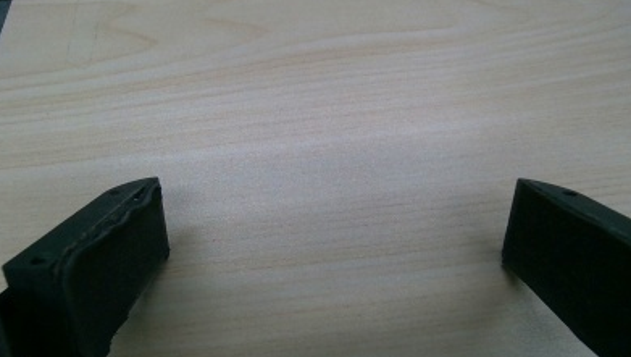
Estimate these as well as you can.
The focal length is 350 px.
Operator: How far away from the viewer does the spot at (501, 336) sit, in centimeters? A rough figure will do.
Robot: 9
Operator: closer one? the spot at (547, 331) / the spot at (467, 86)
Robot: spot at (547, 331)
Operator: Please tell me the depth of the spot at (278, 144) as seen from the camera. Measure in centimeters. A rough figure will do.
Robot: 11
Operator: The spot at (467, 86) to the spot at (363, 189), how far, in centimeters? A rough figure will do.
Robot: 6
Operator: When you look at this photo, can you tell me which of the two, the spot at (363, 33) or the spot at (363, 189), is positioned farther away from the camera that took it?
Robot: spot at (363, 33)
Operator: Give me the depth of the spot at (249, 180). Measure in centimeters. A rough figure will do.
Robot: 11
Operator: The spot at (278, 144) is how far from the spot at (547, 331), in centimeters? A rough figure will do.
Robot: 9
